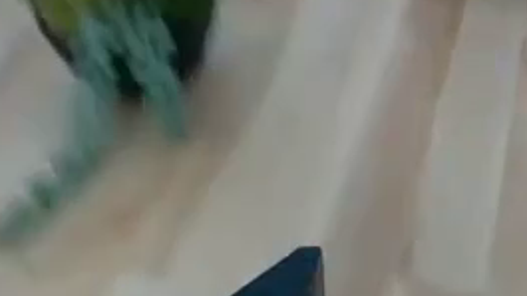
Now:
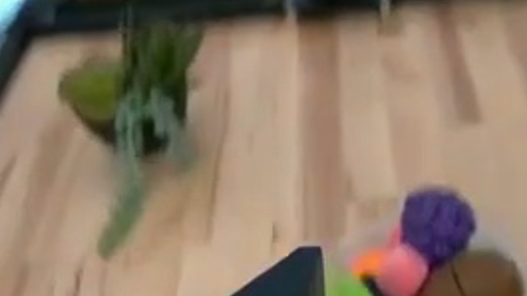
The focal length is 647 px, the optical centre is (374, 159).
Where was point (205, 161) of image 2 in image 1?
[209, 140]
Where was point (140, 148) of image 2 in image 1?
[111, 89]
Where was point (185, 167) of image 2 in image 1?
[177, 141]
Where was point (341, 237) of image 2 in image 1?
out of view
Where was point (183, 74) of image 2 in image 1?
out of view
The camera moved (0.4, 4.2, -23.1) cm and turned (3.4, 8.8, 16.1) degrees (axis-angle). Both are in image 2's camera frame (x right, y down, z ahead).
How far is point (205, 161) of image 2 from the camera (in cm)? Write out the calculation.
Match in image 1: (209, 140)
Lens distortion: small
With the camera's turn undone = (209, 140) rotated by (-3.4, -8.8, -16.1) degrees = (106, 242)
Parallax in x = 106 - 205 = -99 px
Pixels from centre = 106 - 374 = -268 px
Depth = (focal length · move right - pixels from centre · move ahead) / parallax = (647 · 0.4 - (-268) · (-23.1)) / (-99) = (258.8 - 6190.8) / (-99) = -5932 / (-99) = 59.9 cm
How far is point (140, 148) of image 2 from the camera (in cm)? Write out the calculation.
Match in image 1: (111, 89)
Lens distortion: small
With the camera's turn undone = (111, 89) rotated by (-3.4, -8.8, -16.1) degrees = (-17, 219)
Parallax in x = -17 - 140 = -157 px
Pixels from centre = -17 - 374 = -391 px
Depth = (focal length · move right - pixels from centre · move ahead) / parallax = (647 · 0.4 - (-391) · (-23.1)) / (-157) = (258.8 - 9032.1) / (-157) = -8773.3 / (-157) = 55.9 cm
